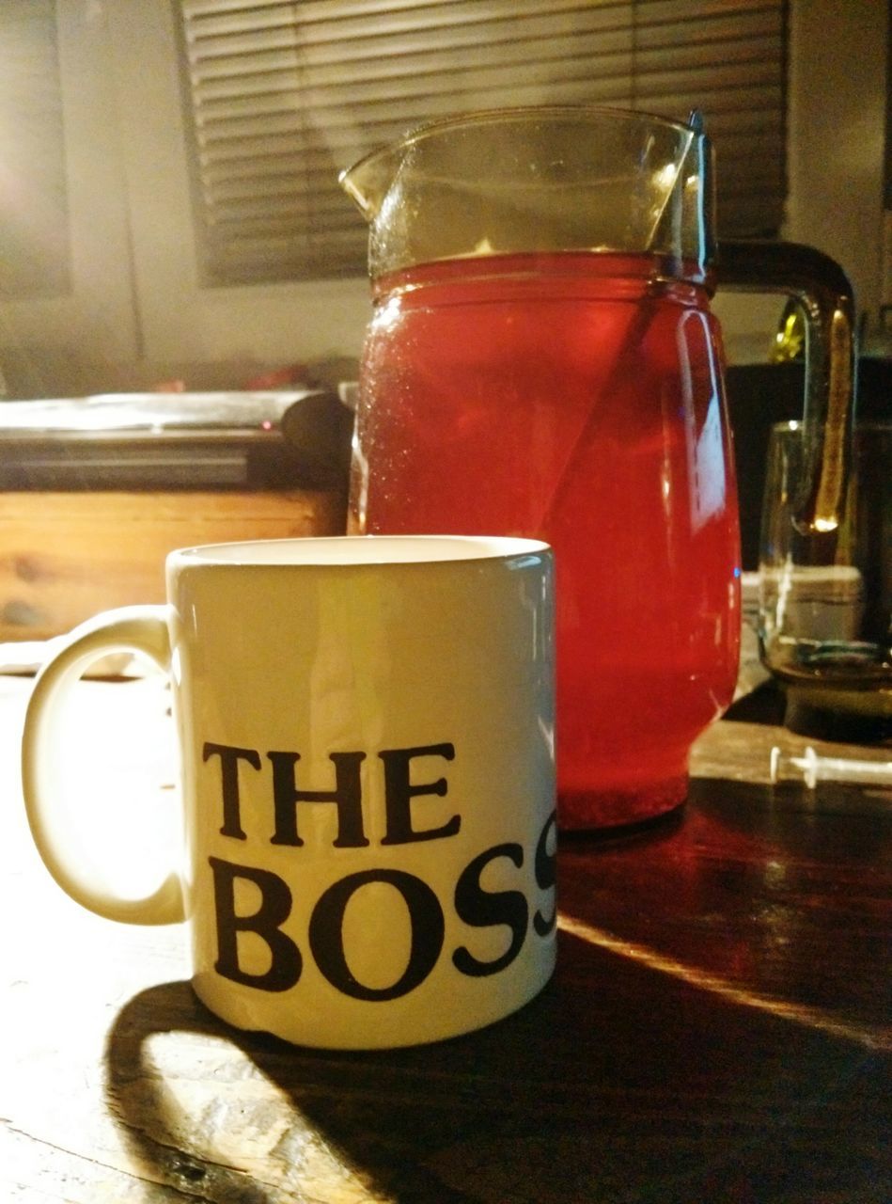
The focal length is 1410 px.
> how wide would u say the glass pitcher is
Measure in centimeters.
13.9
> Compute the depth of the glass pitcher in camera coordinates. Measure in centimeters.
37.9
> What's your best estimate of how long the pitcher rim at (511, 116) is? Measure in centimeters.
9.6
> the mug handle at (46, 774) how wide
Measure in centimeters.
3.7
> How long is the mug handle at (46, 774) at its longest point? Measure in centimeters.
6.3
> closer to camera: the pitcher rim at (511, 116) or the white ceramic mug?
white ceramic mug
> Between the glass pitcher at (582, 408) and the pitcher handle at (820, 360), how far is it? Measure in centimeters.
8.9
